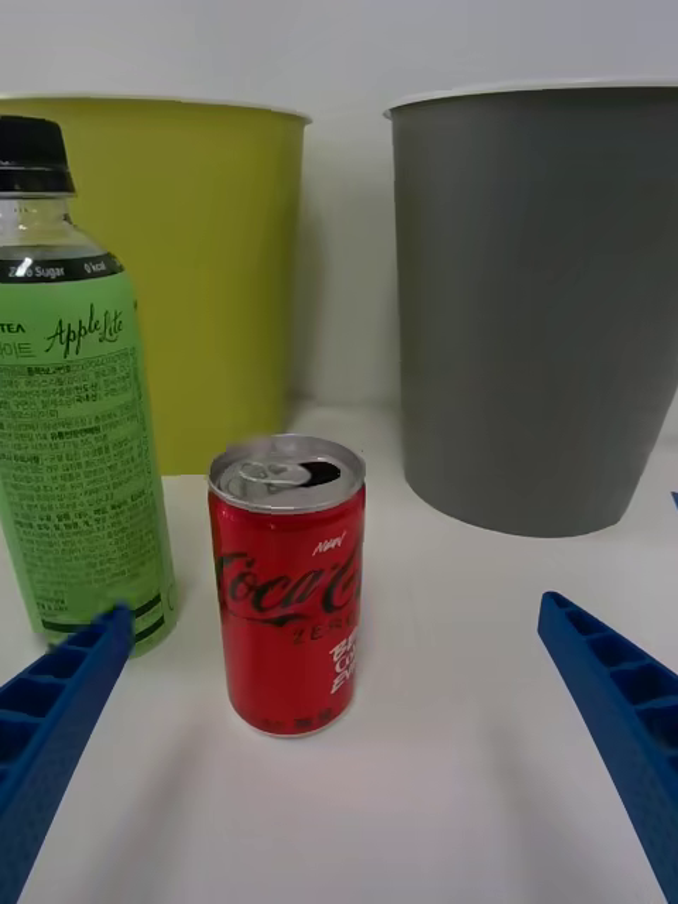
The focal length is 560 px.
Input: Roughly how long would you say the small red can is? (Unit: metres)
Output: 0.113m
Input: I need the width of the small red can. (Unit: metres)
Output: 0.049m
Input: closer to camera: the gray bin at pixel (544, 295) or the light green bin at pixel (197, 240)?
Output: the gray bin
